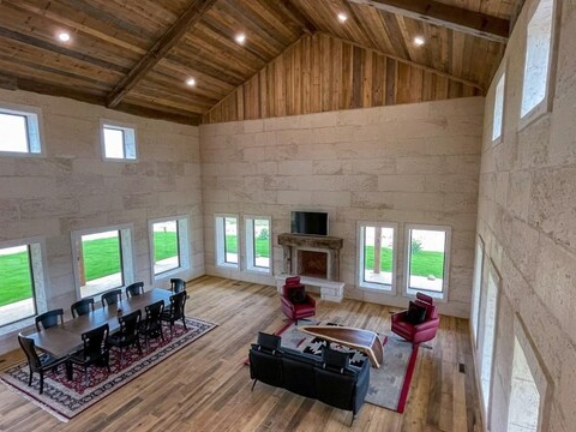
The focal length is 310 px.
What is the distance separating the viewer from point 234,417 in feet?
14.3

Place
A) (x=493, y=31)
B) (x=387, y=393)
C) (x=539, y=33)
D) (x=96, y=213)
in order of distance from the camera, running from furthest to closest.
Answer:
(x=96, y=213)
(x=387, y=393)
(x=493, y=31)
(x=539, y=33)

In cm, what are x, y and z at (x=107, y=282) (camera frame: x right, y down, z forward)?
(-489, 180, 840)

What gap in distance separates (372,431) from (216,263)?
722cm

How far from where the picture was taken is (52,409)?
4.40 meters

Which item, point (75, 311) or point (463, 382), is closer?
point (463, 382)

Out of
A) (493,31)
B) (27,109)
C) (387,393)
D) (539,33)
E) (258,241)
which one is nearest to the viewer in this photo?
(539,33)

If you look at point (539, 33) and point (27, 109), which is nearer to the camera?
point (539, 33)

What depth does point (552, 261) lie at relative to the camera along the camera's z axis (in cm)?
201

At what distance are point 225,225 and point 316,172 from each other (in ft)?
12.0

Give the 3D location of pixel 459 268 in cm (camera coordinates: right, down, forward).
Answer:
(384, 117, 715)

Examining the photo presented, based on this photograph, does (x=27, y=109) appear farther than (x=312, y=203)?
No

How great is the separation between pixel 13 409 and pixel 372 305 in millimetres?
7068

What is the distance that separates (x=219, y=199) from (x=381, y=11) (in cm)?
672

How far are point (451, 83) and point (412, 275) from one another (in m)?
4.57

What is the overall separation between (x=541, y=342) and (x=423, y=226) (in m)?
5.53

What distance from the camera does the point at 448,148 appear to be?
6966mm

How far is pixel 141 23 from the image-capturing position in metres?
5.77

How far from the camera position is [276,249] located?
30.5ft

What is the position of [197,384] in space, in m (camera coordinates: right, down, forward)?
(-1.46, 2.71, 5.03)

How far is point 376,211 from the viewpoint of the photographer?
7.82m

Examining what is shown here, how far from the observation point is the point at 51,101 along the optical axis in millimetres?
6321

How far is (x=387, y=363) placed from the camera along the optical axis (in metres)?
5.56
